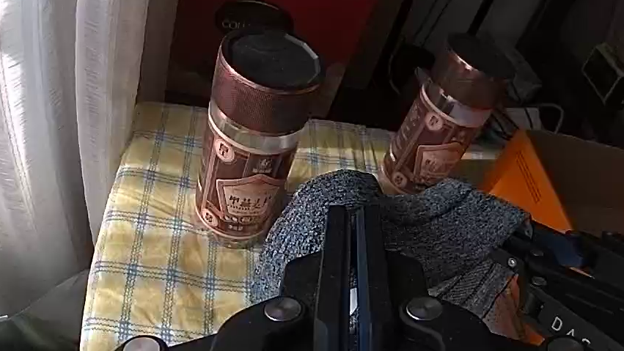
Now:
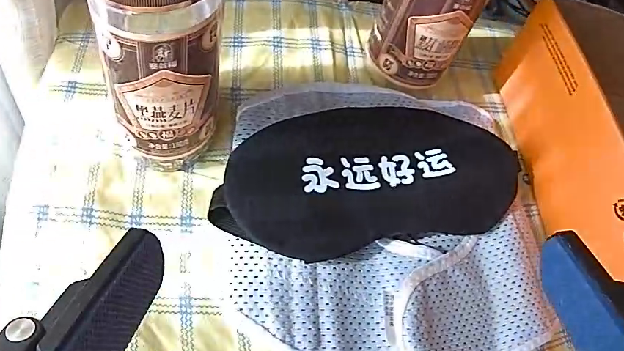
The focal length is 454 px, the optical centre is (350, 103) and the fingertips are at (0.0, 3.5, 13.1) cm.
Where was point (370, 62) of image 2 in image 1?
[384, 177]
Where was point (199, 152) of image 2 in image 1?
[260, 235]
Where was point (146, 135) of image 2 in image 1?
[229, 218]
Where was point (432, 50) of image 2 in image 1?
[434, 170]
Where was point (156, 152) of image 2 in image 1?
[231, 232]
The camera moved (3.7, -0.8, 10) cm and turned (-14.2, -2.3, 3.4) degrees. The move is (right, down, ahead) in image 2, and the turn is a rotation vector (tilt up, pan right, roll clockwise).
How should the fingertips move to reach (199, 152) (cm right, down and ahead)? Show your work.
In image 1: (260, 235)
Lens distortion: small
Corrected for the turn = (260, 235) rotated by (14.2, 2.3, -3.4) degrees = (286, 123)
Parallax in x = 286 − 199 = 87 px
Pixels from centre = 286 − 350 = -64 px
Depth = (focal length × move right − pixels from centre × move ahead) ÷ parallax = (454 × 3.7 − (-64) × 10) ÷ 87 = (1679.8 − (-640)) ÷ 87 = 2319.8 ÷ 87 = 26.7 cm
Right of the camera ≈ -9.2 cm
Down from the camera ≈ 3.0 cm
From the fingertips = (right, down, depth) − fingertips = (-9.2, 3.0, 26.7) − (0.0, 3.5, 13.1) = (-9.2, -0.5, 13.6) cm
Between the fingers? no
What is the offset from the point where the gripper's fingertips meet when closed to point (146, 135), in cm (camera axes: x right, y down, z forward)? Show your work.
In image 1: (229, 218)
Lens distortion: too large to triangulate
Depth by eye ≈ 22.1 cm
Right of the camera ≈ -10.7 cm
Down from the camera ≈ 1.7 cm
From the fingertips = (right, down, depth) − fingertips = (-10.7, 1.7, 22.1) − (0.0, 3.5, 13.1) = (-10.7, -1.8, 9.0) cm
Between the fingers? no
